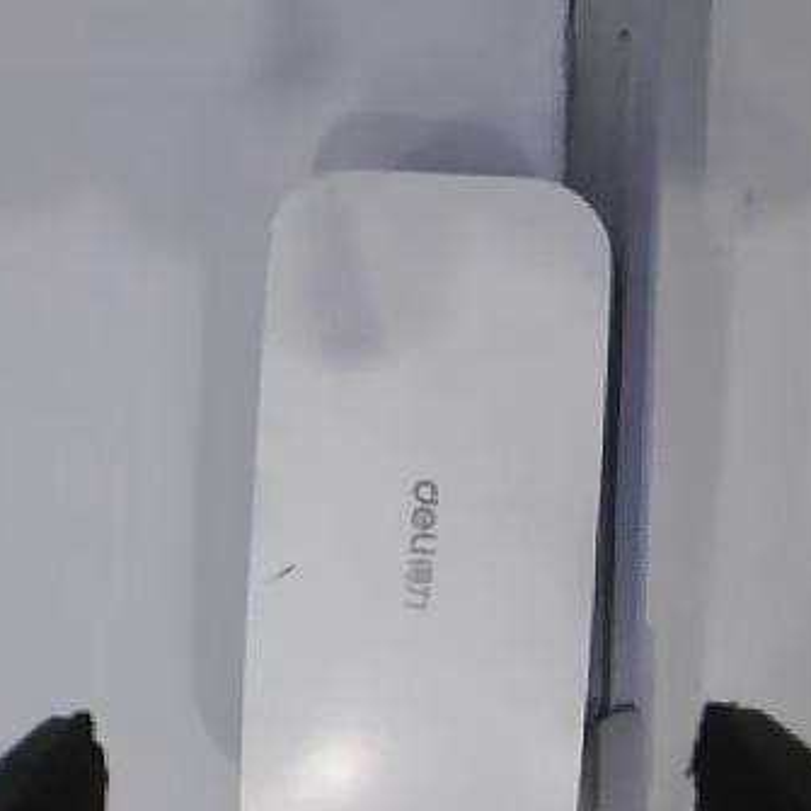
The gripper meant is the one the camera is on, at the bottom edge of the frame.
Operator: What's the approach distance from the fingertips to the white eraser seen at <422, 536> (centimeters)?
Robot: 8.9 cm more.
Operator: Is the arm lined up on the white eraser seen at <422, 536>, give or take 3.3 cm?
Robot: yes
